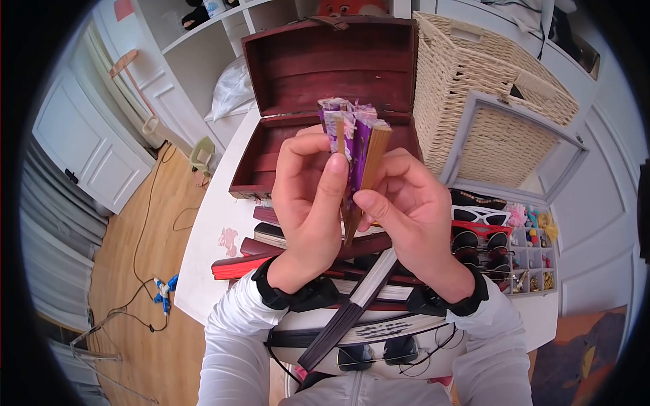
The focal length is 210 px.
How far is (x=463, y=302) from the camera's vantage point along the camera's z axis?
0.601 feet

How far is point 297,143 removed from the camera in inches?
5.34

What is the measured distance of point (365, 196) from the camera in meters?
0.152

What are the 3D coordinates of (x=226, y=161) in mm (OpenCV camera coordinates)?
(-302, -136, 496)

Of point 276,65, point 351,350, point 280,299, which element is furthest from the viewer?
point 276,65

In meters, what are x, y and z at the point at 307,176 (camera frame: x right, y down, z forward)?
(-0.024, -0.028, 0.166)

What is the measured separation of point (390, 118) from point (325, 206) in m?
0.371

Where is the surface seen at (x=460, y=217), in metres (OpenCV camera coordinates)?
(0.219, 0.011, 0.326)

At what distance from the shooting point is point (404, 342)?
0.273m

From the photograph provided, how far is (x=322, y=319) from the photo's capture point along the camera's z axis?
1.058ft

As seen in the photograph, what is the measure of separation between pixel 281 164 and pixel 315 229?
0.052m

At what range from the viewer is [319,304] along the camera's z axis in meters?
0.240

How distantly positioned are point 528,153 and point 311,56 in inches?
20.25

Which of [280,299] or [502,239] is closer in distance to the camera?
[280,299]

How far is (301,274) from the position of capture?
182 mm

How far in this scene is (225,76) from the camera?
0.562 meters

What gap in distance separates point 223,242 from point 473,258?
0.480m

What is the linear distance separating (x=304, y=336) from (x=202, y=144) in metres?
1.454

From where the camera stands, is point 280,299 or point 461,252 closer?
point 280,299

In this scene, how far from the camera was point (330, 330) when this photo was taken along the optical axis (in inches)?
10.41

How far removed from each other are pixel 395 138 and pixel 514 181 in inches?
12.68

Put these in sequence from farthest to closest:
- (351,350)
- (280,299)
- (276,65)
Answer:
(276,65), (351,350), (280,299)
